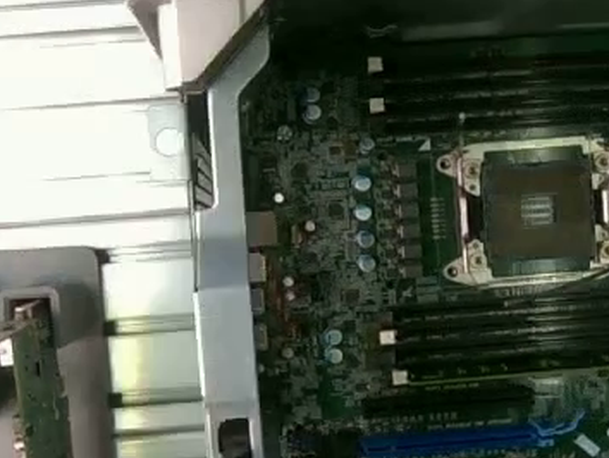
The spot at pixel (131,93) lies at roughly 36.6 centimeters from the camera.
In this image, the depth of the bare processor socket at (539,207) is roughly 35.8 centimeters.
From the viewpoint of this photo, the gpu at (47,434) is 30.6 centimeters away.
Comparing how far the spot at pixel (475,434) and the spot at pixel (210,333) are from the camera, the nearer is the spot at pixel (210,333).
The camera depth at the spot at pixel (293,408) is 35.3 centimeters.
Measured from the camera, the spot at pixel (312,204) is 35.4 centimeters away.
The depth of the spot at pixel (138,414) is 36.7 centimeters.
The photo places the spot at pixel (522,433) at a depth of 35.2 centimeters.
